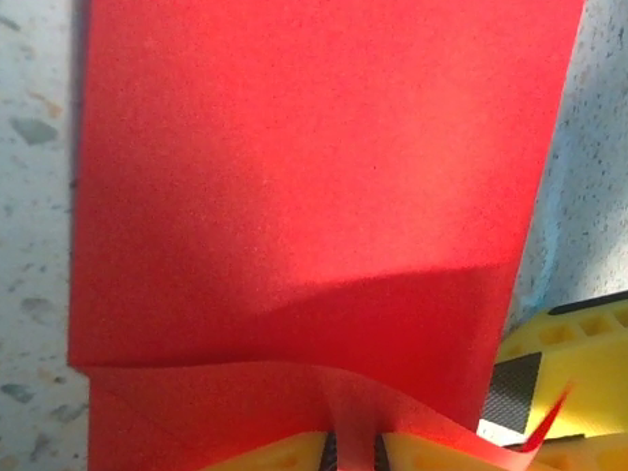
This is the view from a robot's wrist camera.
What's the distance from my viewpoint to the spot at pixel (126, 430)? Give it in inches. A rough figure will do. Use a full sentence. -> Looking through the camera, the spot at pixel (126, 430) is about 3 in away.
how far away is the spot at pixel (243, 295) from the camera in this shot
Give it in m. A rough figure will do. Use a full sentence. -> From the lens, the spot at pixel (243, 295) is about 0.08 m away.
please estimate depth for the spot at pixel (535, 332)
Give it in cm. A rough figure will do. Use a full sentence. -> The spot at pixel (535, 332) has a depth from the camera of 16 cm.
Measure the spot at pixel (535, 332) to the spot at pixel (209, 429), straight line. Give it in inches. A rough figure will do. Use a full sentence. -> The estimated distance from the spot at pixel (209, 429) to the spot at pixel (535, 332) is 5 in.
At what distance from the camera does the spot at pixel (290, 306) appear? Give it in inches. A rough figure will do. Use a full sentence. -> In camera coordinates, the spot at pixel (290, 306) has a depth of 4 in.
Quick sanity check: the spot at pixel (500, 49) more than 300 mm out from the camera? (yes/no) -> No.
